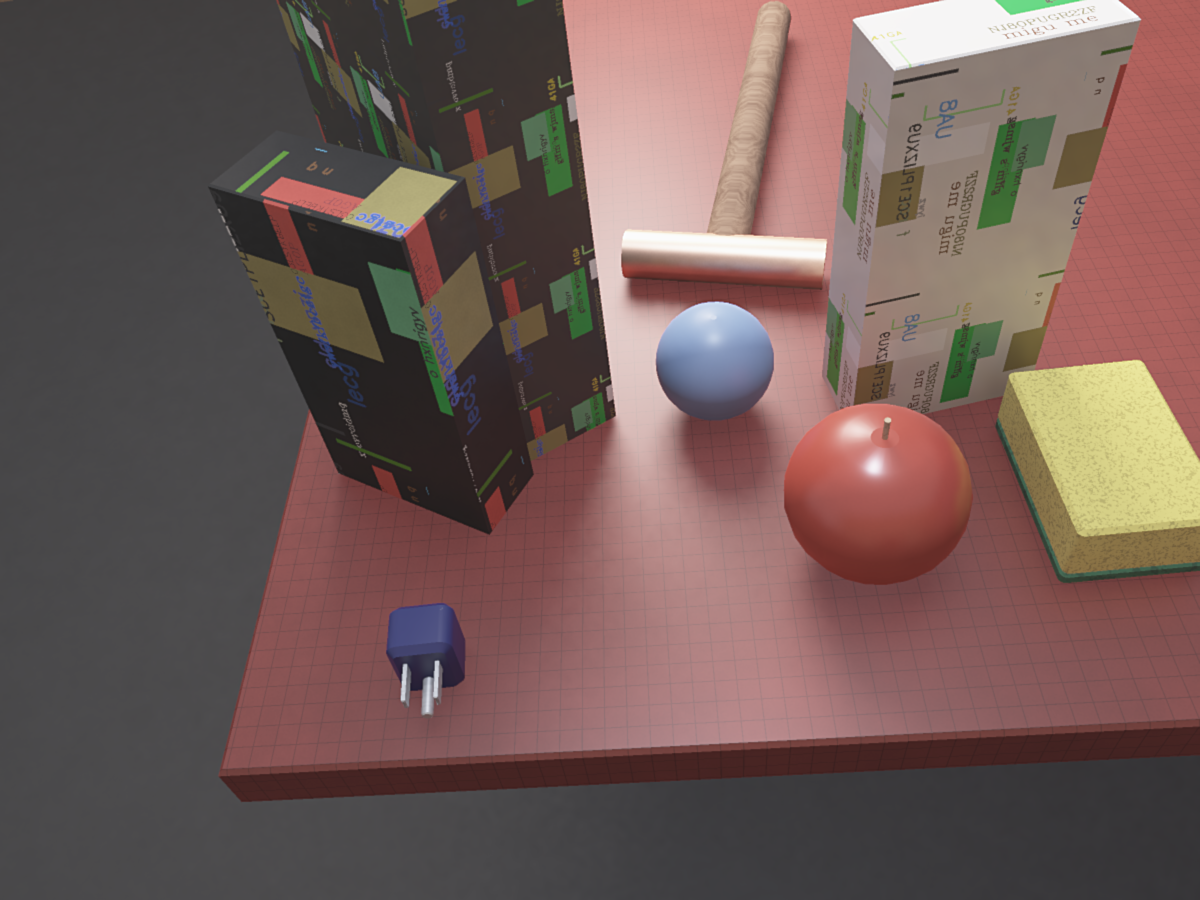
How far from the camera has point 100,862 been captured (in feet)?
4.337

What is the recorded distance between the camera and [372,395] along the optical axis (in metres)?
0.434

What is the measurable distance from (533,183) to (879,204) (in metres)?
0.134

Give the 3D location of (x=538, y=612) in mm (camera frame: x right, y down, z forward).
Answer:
(-27, 70, 444)

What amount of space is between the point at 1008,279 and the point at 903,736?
19.8 centimetres

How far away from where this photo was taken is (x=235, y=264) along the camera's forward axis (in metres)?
2.143

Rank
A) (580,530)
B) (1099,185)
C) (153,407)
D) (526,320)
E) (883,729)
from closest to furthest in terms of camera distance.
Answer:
(883,729)
(526,320)
(580,530)
(1099,185)
(153,407)

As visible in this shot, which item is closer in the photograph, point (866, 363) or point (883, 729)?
point (883, 729)

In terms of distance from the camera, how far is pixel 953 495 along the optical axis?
0.394 meters

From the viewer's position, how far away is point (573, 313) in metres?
0.454

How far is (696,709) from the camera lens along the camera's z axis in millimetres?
407

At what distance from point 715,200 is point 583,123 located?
0.152 meters

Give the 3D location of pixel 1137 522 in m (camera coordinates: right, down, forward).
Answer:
(0.210, 0.028, 0.402)

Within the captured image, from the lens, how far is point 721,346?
466mm

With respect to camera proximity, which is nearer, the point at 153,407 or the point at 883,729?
the point at 883,729

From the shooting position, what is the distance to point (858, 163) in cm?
40.6

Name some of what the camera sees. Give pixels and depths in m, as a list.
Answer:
- sponge (1103, 471): 0.419 m

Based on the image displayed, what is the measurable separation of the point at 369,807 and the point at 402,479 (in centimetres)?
99.1
